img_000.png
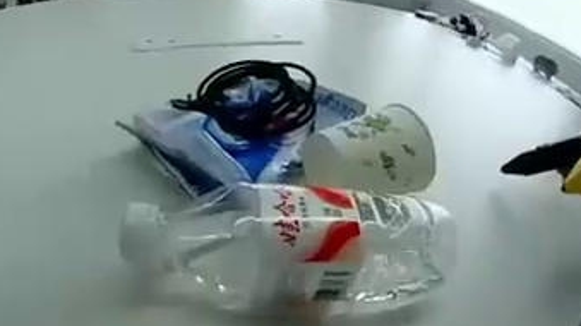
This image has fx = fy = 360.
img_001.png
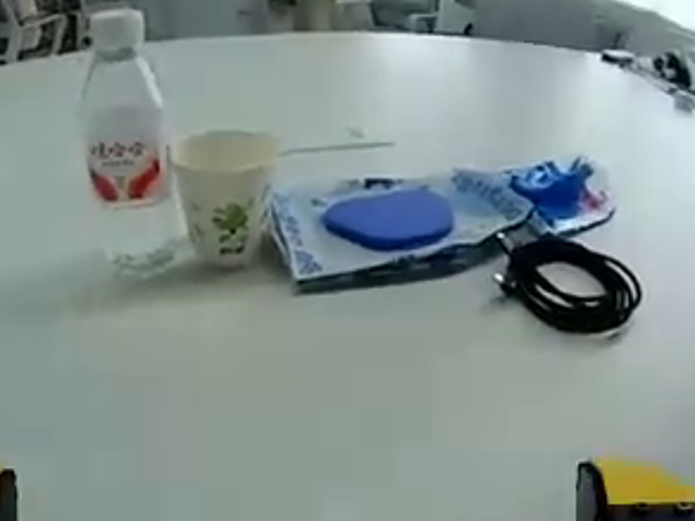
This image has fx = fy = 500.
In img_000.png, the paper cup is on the right.
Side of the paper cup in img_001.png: left.
